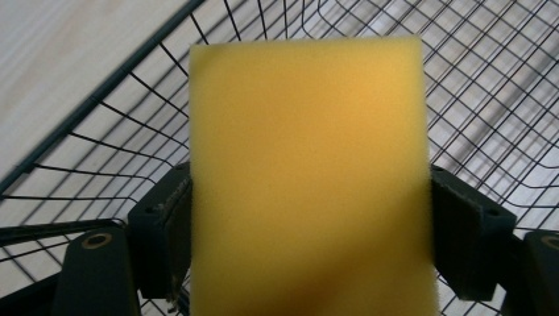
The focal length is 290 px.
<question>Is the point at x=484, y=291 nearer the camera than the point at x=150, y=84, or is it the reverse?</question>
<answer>The point at x=484, y=291 is closer to the camera.</answer>
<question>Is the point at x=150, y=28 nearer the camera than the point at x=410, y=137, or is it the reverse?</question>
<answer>The point at x=410, y=137 is closer to the camera.</answer>
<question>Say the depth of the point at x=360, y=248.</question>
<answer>Roughly 0.079 m.</answer>
